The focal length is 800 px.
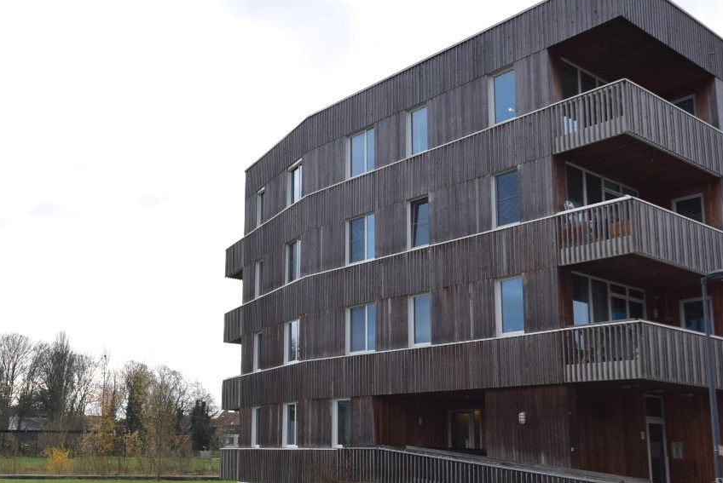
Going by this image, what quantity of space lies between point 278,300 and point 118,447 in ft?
75.8

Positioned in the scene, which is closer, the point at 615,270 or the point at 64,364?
the point at 615,270

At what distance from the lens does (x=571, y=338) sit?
21.7 m

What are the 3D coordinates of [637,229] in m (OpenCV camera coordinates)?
(6.91, -0.24, 21.58)

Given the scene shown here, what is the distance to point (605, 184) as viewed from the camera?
25688mm

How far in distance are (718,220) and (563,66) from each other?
22.2 feet

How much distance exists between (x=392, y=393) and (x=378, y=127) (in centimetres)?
946

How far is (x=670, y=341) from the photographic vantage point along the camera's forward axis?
2143 cm

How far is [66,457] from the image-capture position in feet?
129

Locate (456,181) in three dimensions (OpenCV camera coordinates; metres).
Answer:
(2.87, -1.83, 25.77)

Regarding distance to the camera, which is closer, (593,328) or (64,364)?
(593,328)

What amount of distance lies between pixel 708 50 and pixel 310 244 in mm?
14371

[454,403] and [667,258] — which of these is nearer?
[667,258]

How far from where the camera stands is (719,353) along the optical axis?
2371 centimetres

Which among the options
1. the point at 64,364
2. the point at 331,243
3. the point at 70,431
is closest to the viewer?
the point at 331,243

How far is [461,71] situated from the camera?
26751 millimetres

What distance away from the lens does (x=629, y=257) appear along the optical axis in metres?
22.3

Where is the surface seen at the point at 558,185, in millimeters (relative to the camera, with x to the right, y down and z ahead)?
(5444, -1518, 23679)

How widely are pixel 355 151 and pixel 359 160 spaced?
434mm

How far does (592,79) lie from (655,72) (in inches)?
93.1

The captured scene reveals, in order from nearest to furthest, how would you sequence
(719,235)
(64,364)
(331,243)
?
(719,235) < (331,243) < (64,364)

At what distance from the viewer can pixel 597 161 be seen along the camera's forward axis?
24.5 m

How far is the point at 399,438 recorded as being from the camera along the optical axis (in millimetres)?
26426
